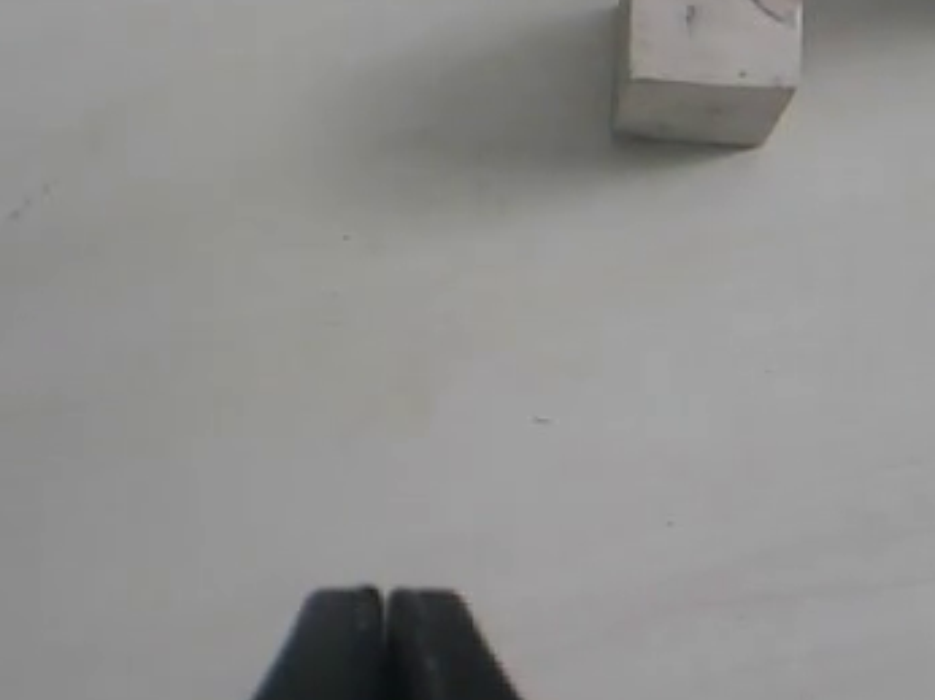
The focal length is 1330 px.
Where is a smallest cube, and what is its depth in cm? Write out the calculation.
Position in the image: (706, 68)
Opposite edges: (620, 40), (801, 40)
Apparent size = 801 − 620 = 181 px
True size ≈ 4.2 cm
Distance from the camera = focal length × true size / apparent size = 1330 × 4.2 / 181 = 30.9 cm
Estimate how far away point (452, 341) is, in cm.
34.5
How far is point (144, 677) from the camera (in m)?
0.33
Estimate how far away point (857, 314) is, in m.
0.34
